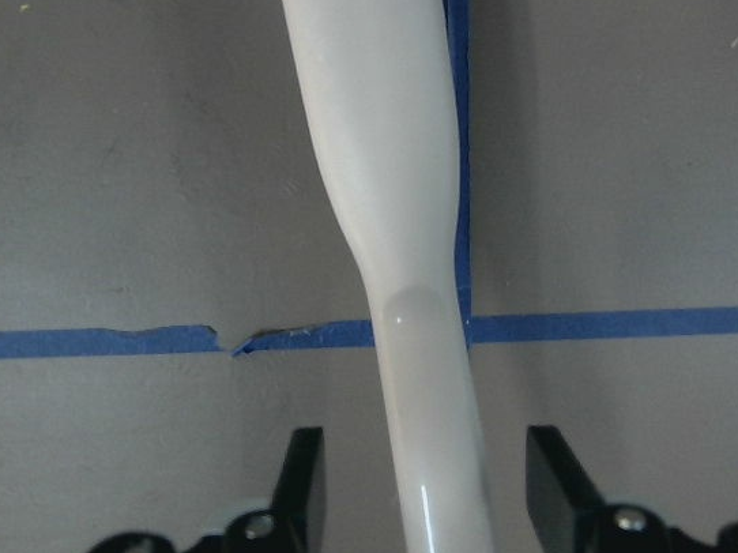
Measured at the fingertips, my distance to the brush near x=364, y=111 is 89 mm.
